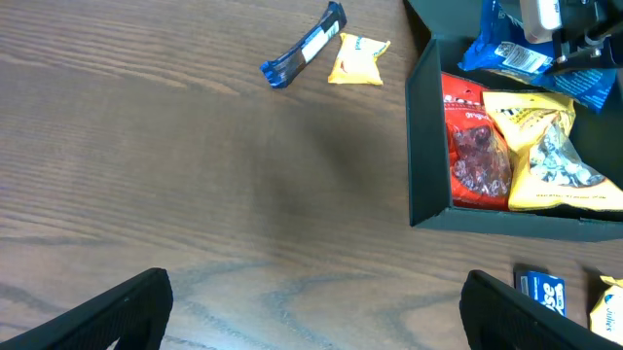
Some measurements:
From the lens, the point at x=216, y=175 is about 33.1 centimetres away.
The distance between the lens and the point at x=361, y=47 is 37.1 centimetres.
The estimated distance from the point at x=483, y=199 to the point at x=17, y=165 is 46.8 centimetres.
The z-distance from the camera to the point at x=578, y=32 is 19.3 centimetres.
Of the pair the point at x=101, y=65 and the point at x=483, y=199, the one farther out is the point at x=101, y=65.
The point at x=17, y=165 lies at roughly 31.8 centimetres from the camera.
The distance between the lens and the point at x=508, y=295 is 7.5 centimetres.
